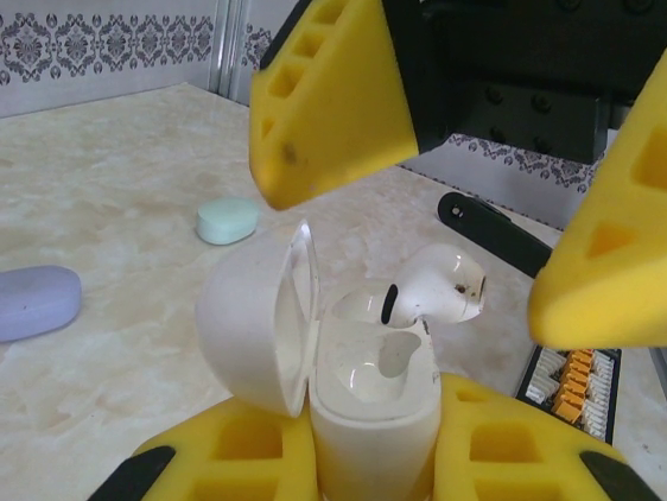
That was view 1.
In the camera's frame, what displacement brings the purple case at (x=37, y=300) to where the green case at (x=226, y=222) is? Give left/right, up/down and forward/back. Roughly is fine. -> right by 3 inches; up by 2 inches; forward by 5 inches
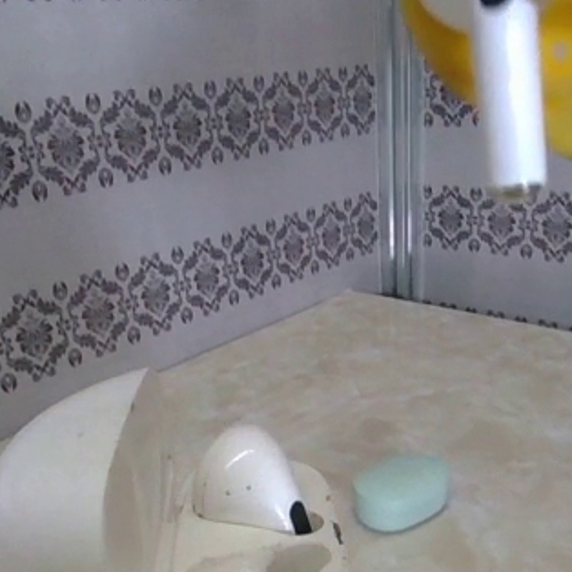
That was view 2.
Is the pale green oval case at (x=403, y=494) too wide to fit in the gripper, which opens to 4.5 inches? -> no
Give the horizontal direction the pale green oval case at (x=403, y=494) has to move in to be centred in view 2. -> left
